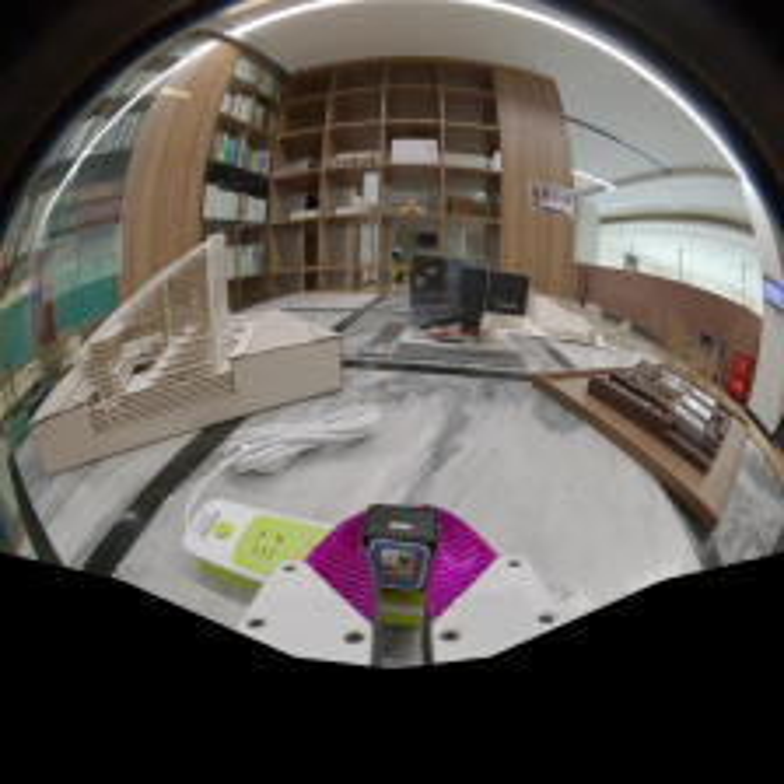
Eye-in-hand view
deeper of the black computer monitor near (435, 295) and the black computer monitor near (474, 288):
the black computer monitor near (435, 295)
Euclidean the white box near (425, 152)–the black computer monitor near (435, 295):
232.6 centimetres
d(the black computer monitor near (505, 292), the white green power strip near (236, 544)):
65.9 centimetres
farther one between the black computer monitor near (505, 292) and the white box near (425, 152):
the white box
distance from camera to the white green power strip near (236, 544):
17.3 centimetres
